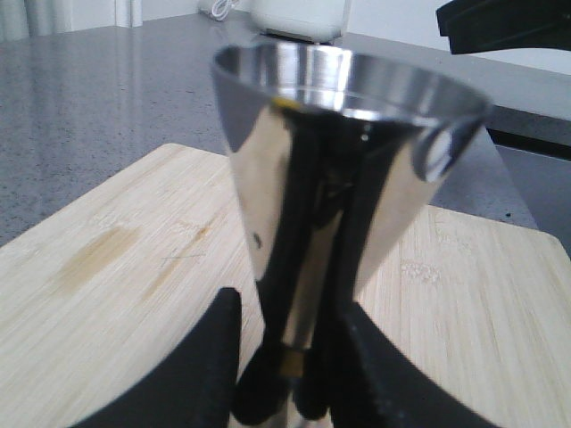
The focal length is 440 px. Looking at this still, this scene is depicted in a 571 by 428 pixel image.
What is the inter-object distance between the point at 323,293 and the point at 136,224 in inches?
6.74

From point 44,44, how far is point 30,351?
562mm

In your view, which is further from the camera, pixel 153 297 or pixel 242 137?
pixel 153 297

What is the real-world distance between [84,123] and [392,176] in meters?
0.378

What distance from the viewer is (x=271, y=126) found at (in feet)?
0.194

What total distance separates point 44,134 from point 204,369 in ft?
1.104

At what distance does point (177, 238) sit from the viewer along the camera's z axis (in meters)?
0.224

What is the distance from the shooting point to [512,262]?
0.253m

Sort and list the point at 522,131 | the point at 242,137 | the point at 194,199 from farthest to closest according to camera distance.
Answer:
the point at 522,131 → the point at 194,199 → the point at 242,137

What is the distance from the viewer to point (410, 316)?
0.652ft

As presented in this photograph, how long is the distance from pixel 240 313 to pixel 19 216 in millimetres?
206

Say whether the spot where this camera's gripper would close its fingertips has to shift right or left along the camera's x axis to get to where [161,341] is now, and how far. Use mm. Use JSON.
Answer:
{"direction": "left", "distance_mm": 46}

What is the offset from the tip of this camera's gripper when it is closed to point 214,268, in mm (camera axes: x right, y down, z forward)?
(-33, 1, 91)

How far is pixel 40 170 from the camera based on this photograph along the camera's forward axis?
299 mm

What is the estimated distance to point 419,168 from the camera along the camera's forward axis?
61mm

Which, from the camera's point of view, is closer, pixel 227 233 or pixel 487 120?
pixel 227 233

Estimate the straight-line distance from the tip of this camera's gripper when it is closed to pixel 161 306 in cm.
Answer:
8.3

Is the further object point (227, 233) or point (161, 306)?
point (227, 233)

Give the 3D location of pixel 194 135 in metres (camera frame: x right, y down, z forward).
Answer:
(-0.083, -0.055, 0.399)

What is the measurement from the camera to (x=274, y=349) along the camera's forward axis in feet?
0.319

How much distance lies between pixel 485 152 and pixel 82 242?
428 mm

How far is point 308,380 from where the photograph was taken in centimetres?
10.2

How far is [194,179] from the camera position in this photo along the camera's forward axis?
11.22 inches

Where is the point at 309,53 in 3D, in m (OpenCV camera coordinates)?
(0.005, -0.028, 0.087)

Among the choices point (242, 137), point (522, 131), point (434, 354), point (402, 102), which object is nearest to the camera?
point (242, 137)

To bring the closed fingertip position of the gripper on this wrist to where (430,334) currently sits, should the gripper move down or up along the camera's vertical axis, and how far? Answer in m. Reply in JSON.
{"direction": "down", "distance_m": 0.027}

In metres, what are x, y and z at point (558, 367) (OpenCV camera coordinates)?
(0.113, 0.071, 0.184)
